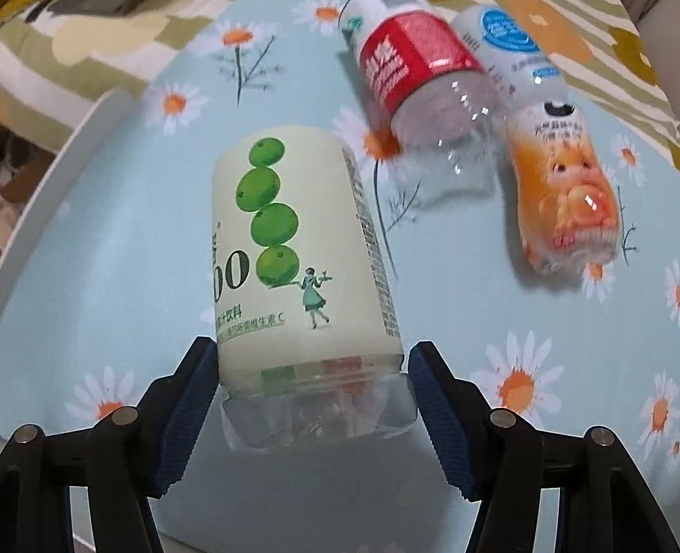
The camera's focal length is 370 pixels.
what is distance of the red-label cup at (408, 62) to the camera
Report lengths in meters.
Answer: Roughly 0.153 metres from the viewpoint.
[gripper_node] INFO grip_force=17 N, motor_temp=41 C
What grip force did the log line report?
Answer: The reported grip force was 17 N.
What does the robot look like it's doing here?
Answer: It seems to be lining up its gripper to grasp a bottle.
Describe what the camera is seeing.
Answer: A black two-finger gripper is around a pale bottle with green fruit on its label, with other bottles behind it on a light blue daisy-print surface.
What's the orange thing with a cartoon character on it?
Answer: A small drink bottle
